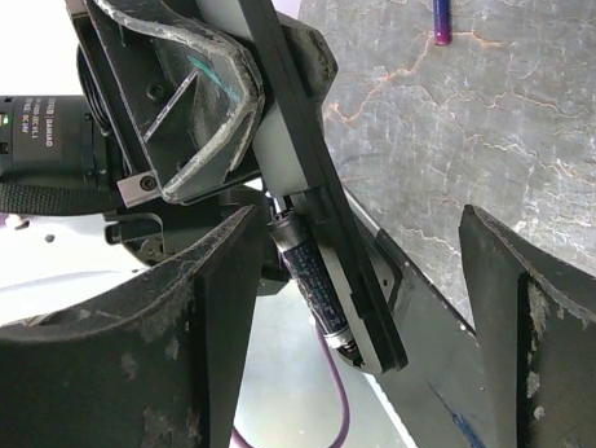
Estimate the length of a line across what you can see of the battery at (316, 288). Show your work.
True span ≈ 4.3 cm
Edges: (281, 214), (344, 346)
Span in the image = √((344 − 281)² + (346 − 214)²) = 146 px
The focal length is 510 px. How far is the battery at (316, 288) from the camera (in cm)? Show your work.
Depth = focal length × true span / span in the image = 510 × 4.3 / 146 = 15.0 cm
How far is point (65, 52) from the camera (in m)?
0.576
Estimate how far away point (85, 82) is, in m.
0.226
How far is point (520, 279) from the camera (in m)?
0.092
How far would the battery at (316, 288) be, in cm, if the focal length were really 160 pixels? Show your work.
Depth = focal length × true span / span in the image = 160 × 4.3 / 146 = 4.7 cm
